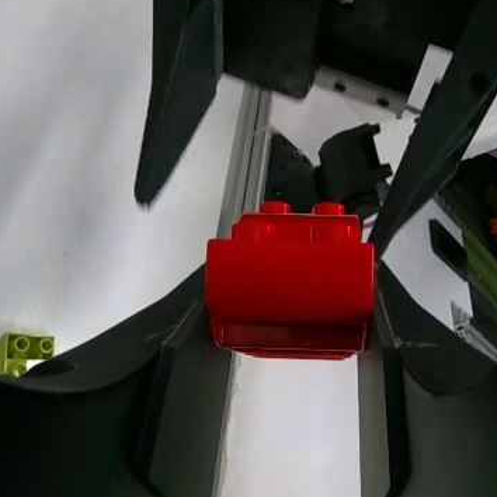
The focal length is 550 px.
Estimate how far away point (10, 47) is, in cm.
42.6
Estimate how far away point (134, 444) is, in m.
0.068
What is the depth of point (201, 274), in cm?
12.6
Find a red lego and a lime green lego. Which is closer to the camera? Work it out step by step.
Red lego: at (289, 288), depth ≈ 10.2 cm
Lime green lego: at (16, 350), depth ≈ 33.1 cm
Depths: 10.2 < 33.1
Closer: red lego
